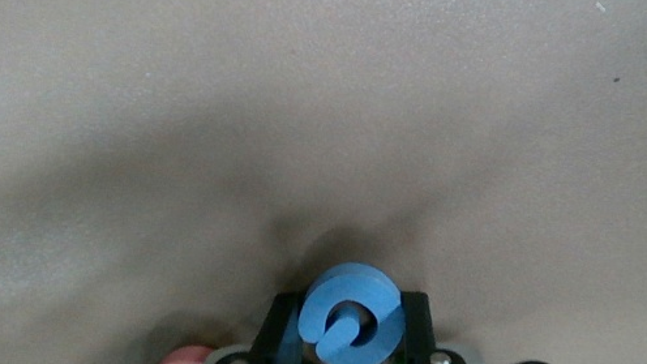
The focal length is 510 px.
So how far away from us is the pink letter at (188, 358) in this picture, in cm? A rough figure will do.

15 cm.

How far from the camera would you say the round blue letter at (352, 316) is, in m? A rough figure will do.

0.15 m.

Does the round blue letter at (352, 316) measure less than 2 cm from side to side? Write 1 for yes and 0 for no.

0

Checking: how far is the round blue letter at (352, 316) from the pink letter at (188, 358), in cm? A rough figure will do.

5 cm.

